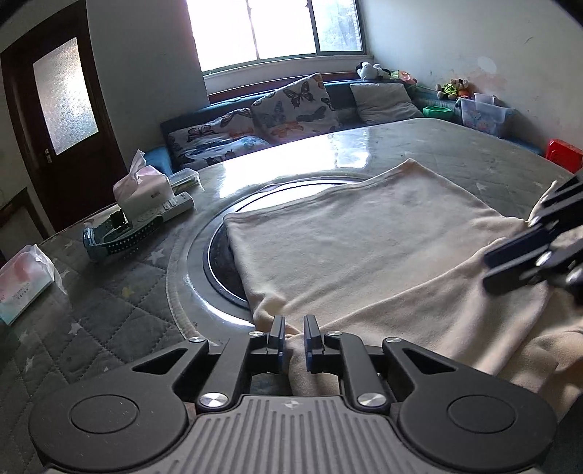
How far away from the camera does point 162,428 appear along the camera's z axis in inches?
1.76

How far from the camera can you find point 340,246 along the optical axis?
25.3 centimetres

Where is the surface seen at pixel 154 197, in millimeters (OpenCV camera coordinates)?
(-212, -89, 367)

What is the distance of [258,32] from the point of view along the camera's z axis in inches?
82.78

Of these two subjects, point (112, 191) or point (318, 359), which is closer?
point (318, 359)

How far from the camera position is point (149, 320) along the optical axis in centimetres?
21.2

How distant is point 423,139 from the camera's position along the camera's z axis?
1.647 feet

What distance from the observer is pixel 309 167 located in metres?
0.430

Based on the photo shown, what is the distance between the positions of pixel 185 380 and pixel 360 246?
0.207 meters

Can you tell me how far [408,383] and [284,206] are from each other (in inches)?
11.01

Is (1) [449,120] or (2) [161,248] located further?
(1) [449,120]

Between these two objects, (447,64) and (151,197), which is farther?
(447,64)

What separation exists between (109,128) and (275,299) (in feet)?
7.160

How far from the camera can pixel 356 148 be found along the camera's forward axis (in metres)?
0.481

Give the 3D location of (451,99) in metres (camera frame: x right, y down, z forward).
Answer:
(1.418, -1.402, 1.822)

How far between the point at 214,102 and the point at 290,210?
2.136m

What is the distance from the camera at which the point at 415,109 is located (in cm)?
195.0

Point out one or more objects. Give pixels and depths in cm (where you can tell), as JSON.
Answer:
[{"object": "dark green strap", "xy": [120, 237], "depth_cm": 31.0}, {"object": "tissue box", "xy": [140, 190], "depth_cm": 35.4}, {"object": "cream garment", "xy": [364, 248], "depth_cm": 24.5}, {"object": "round inset ring", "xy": [204, 255]}, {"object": "wrapped tissue pack", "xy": [22, 280]}]
